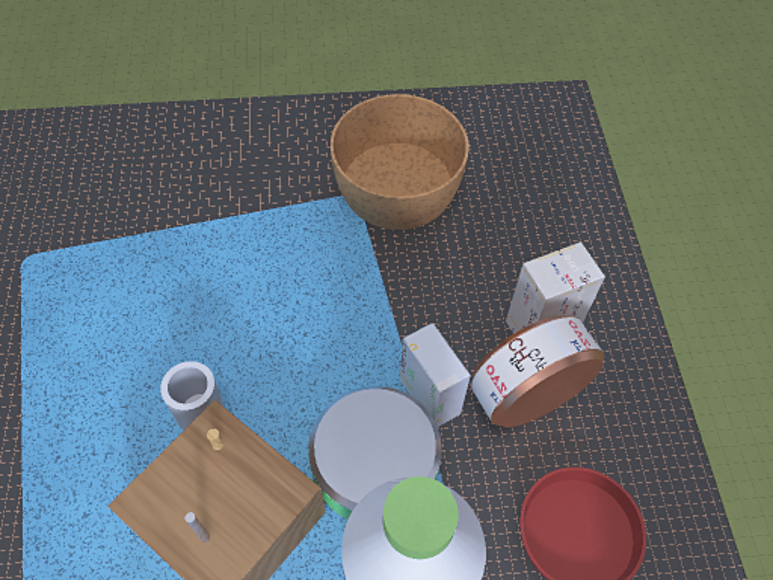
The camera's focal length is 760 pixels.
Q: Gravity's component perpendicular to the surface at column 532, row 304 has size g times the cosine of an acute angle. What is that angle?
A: 90°
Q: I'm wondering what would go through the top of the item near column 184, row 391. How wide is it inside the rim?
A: 1 in
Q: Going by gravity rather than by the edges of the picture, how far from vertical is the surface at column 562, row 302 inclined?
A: 0°
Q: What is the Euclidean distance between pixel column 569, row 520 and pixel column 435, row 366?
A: 5 in
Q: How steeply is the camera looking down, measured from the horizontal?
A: 58°
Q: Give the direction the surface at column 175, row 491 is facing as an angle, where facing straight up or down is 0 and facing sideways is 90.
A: 0°
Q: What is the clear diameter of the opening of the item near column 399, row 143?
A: 4 in
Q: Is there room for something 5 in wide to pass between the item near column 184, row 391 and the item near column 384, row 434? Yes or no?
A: no
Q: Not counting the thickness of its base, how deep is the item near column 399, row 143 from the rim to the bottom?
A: 2 in
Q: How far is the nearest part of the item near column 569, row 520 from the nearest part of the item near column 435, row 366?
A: 3 in
